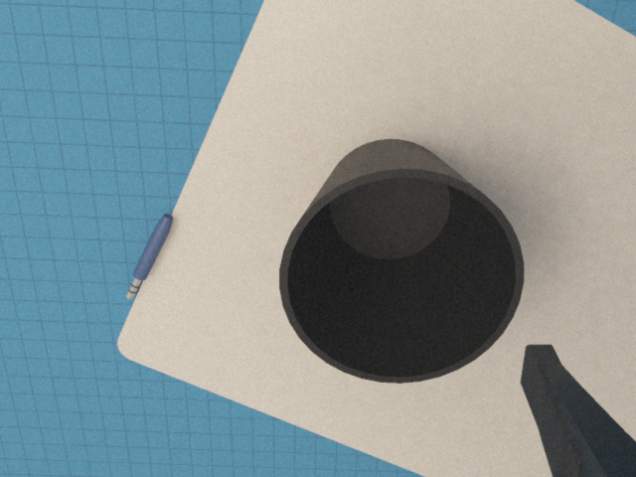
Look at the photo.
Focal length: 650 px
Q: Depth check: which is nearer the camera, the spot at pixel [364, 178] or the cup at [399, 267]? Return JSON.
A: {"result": "spot at pixel [364, 178]"}
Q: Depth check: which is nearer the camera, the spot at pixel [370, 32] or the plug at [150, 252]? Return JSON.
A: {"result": "spot at pixel [370, 32]"}
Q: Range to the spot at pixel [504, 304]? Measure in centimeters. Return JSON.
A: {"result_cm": 23.6}
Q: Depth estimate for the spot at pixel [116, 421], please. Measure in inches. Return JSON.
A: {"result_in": 14.3}
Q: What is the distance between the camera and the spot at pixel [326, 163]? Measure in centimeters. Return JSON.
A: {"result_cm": 29.3}
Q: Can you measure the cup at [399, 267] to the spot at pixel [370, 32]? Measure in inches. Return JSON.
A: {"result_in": 4.2}
